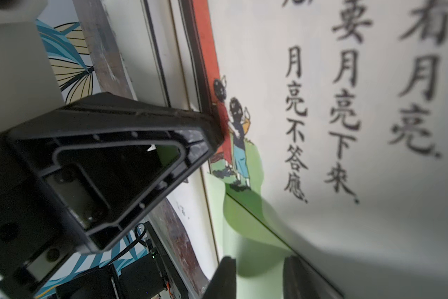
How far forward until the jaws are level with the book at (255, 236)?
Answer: 1.1 cm
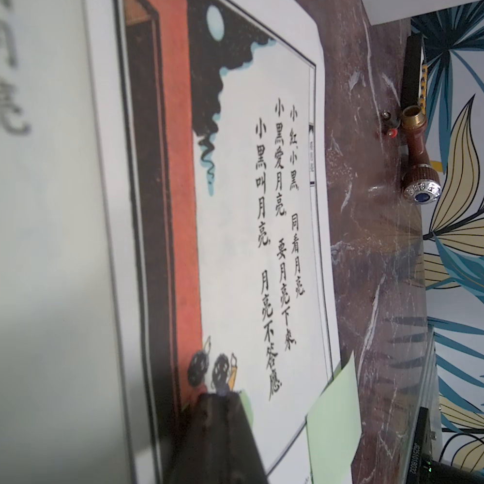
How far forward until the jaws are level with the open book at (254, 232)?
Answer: 4.6 cm
